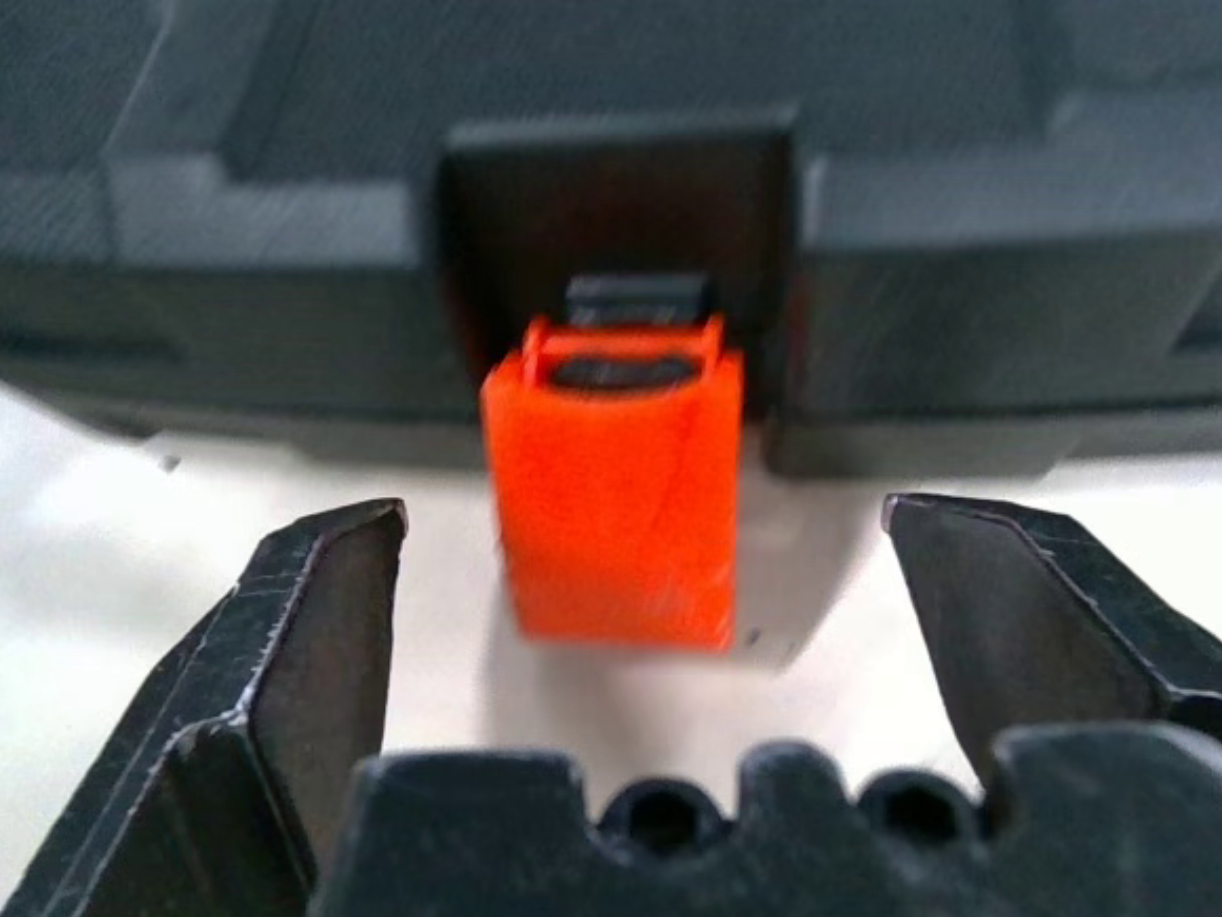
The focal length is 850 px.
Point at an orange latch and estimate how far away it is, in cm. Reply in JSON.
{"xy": [612, 422], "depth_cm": 8.6}
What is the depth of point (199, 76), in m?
0.091
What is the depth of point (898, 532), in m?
0.106
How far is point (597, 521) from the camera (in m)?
0.093
